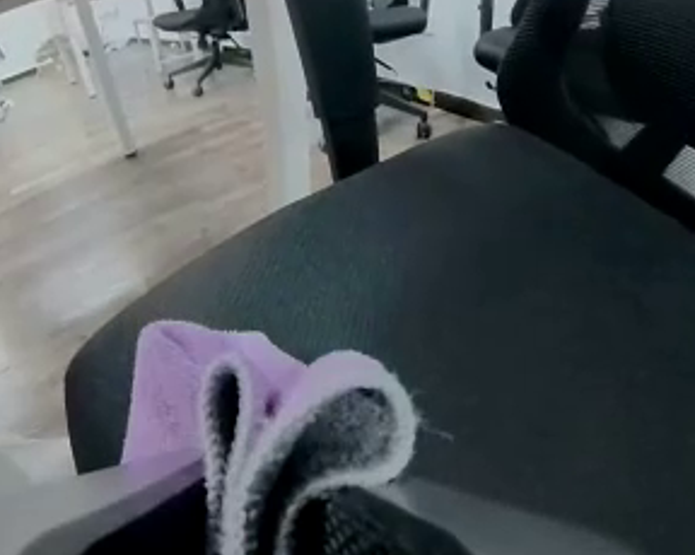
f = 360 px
> Pick the farther one: the spot at pixel <425, 215> or the purple cloth at <278, 445>.
The spot at pixel <425, 215>.
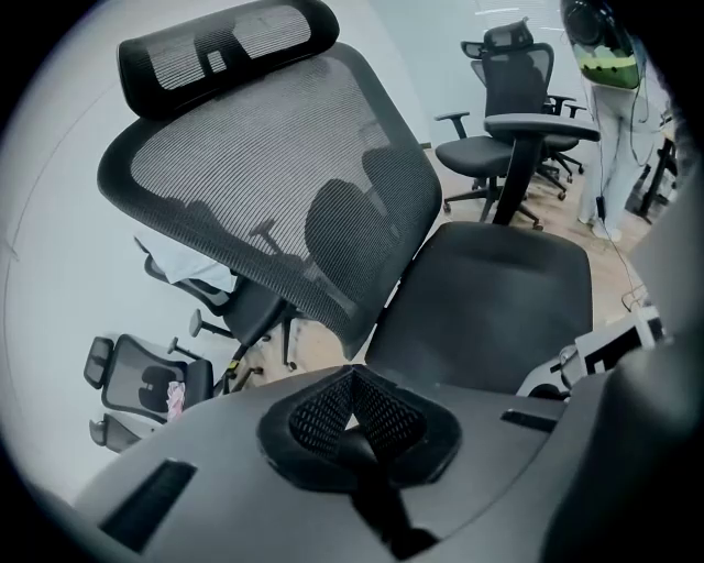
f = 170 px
> Pick the farther one: the spot at pixel <386, 245> or the spot at pixel <443, 266>.
The spot at pixel <443, 266>.
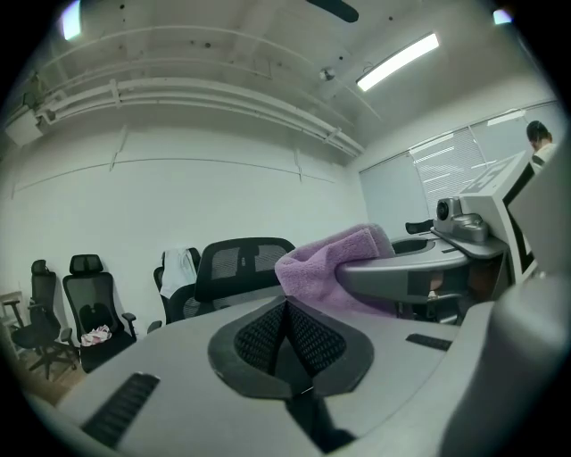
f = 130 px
> Pick the farther one: the spot at pixel <257, 108> or the cloth at <332, 263>.
The spot at pixel <257, 108>.
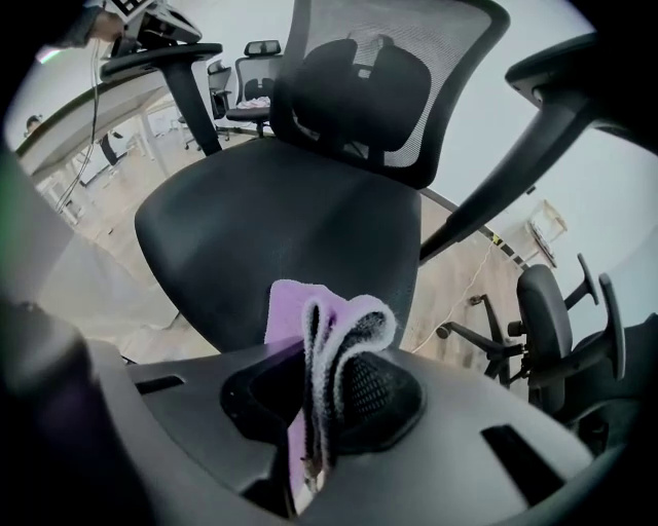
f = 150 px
> Pick the farther one: the spot at pixel <472, 252> or the spot at pixel <239, 171>.
The spot at pixel <472, 252>.
